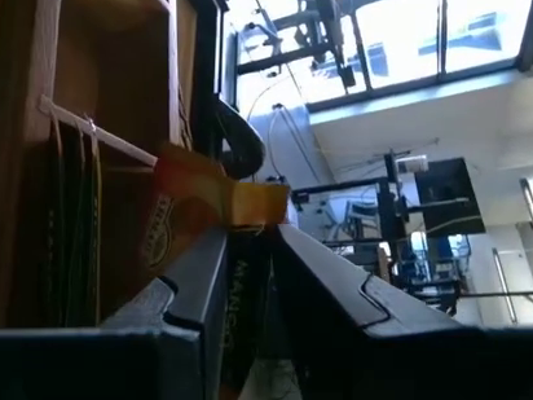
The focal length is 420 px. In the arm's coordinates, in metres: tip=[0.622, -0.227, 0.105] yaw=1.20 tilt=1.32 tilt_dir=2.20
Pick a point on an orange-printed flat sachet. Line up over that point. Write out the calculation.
Orange-printed flat sachet: at (211, 198)
Spot straight below the gripper: (256, 241)
Gap right in the image ≈ -0.011 m
Gap up in the image ≈ 0.009 m
Image right, in the arm's axes = (cos(yaw), sin(yaw)) = (cos(1.20), sin(1.20)) = (0.362, 0.932)
Image up, in the arm's axes = (-sin(yaw), cos(yaw)) = (-0.932, 0.362)
Move = gap right × image right + gap up × image up = -0.011 × (0.362, 0.932) + 0.009 × (-0.932, 0.362) = (-0.012, -0.007) m
Goal = tip + move = (0.622, -0.227) + (-0.012, -0.007) = (0.610, -0.234) m
Distance to move = √((-0.012)² + (-0.007)²) = 0.014 m
Lined up to begin with (within 0.02 m)? 0.014 < 0.02, so yes
